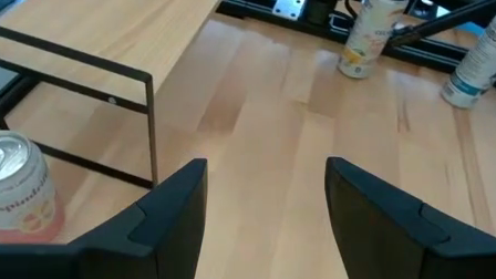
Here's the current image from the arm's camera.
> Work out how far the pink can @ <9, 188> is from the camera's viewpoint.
286 millimeters
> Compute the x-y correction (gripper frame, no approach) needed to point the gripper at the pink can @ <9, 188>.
Left: 189 millimeters, then down: 102 millimeters
